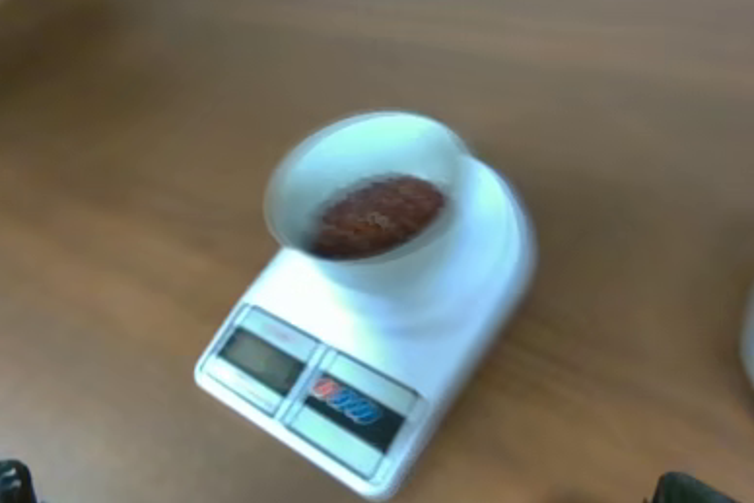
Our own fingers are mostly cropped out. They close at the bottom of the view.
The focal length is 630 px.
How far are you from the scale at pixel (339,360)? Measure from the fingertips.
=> 291 mm
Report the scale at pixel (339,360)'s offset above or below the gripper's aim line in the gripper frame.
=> 140 mm down
